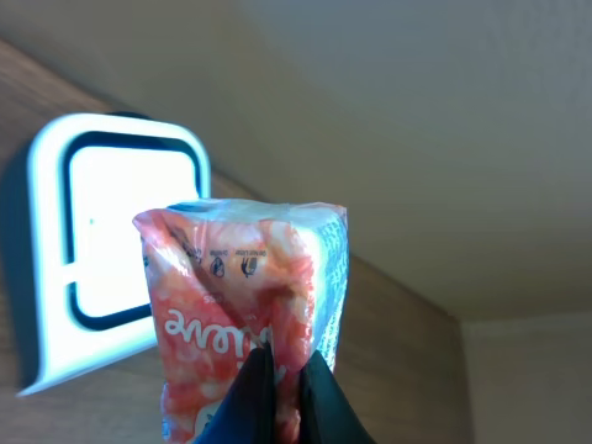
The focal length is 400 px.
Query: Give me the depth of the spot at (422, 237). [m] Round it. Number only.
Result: 0.44
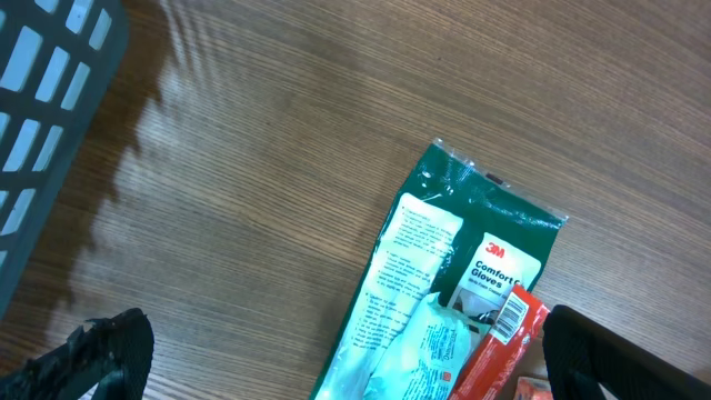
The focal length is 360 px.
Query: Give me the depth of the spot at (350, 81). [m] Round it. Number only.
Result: 0.27
